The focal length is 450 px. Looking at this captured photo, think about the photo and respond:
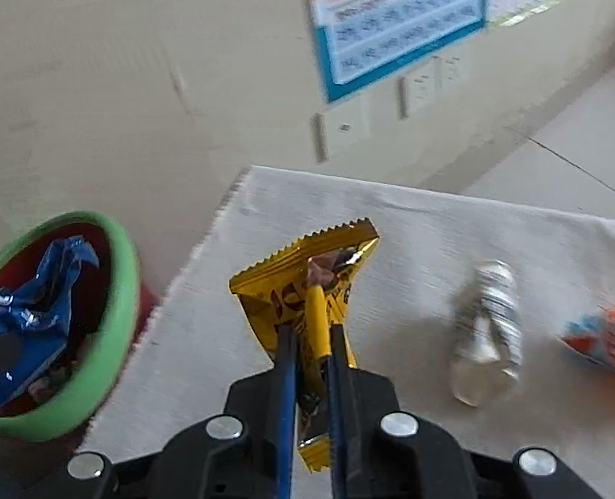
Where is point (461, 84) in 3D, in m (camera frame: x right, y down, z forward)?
(0.299, -0.318, 0.796)

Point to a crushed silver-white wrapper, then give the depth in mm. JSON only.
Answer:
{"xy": [486, 344], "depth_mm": 268}

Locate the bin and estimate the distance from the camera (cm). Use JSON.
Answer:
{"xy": [118, 308], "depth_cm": 33.4}

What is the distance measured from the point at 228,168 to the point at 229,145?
0.118 ft

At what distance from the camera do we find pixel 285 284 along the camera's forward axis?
141 millimetres

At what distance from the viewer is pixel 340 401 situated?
0.083m

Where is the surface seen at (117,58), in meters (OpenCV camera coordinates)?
(-0.202, -0.199, 0.414)

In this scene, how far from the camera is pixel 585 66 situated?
3.671 ft

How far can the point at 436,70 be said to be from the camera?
28.76 inches

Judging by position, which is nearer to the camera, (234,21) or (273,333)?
(273,333)

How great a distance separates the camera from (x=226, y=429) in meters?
0.074

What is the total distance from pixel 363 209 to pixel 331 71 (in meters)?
0.283

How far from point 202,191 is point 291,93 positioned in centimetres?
17.9

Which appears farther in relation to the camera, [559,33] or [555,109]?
[555,109]

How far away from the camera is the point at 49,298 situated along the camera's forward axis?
7.92 inches

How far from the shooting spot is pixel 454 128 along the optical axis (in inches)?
34.24

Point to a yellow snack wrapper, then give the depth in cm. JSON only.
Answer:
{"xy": [307, 272], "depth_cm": 14.0}

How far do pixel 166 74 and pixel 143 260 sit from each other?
262mm

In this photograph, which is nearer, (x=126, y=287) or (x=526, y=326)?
(x=526, y=326)

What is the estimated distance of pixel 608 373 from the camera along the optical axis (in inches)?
10.76
